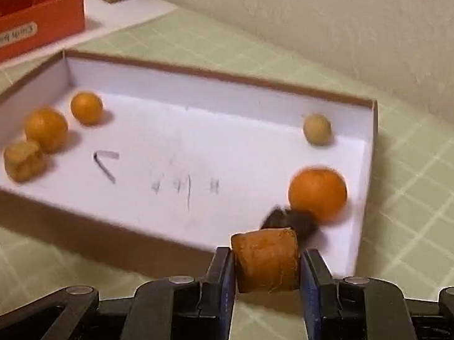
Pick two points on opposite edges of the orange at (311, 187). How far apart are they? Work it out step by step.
Real span ≈ 4.1 cm
Endpoints: (292, 178), (344, 205)
Span in the image = √((344 − 292)² + (205 − 178)²) = 59 px
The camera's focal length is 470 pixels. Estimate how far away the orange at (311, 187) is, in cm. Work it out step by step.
Depth = focal length × real span / span in the image = 470 × 4.1 / 59 = 32.7 cm
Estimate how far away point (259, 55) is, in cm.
56.1
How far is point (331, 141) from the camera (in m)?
0.42
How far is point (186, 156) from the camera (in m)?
0.39
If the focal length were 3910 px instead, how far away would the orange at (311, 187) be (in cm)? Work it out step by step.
Depth = focal length × real span / span in the image = 3910 × 4.1 / 59 = 271.7 cm
